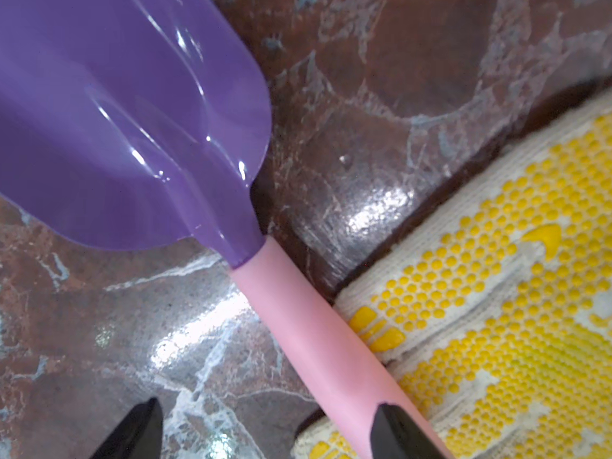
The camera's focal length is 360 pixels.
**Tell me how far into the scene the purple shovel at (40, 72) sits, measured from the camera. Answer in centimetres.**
7.6

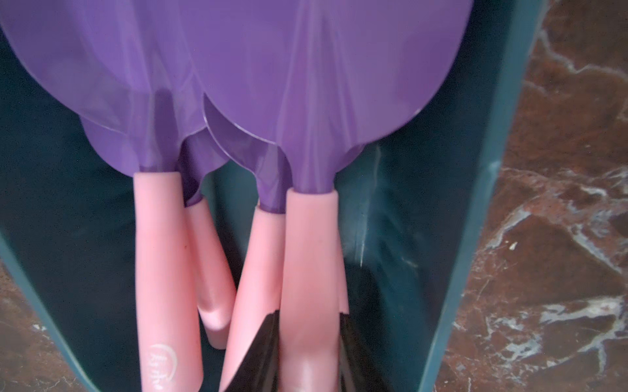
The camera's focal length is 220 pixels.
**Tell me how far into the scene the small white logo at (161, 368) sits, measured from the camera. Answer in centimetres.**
9.6

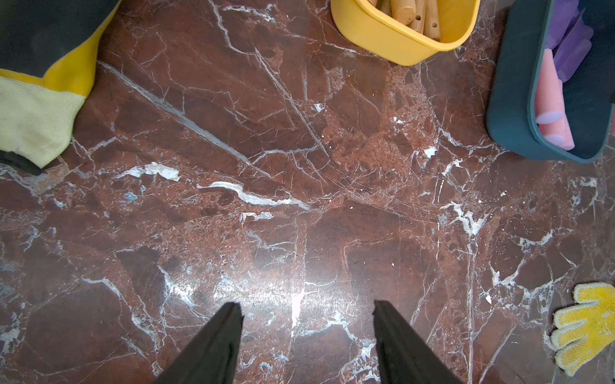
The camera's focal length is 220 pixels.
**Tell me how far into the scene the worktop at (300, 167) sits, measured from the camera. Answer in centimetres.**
25.6

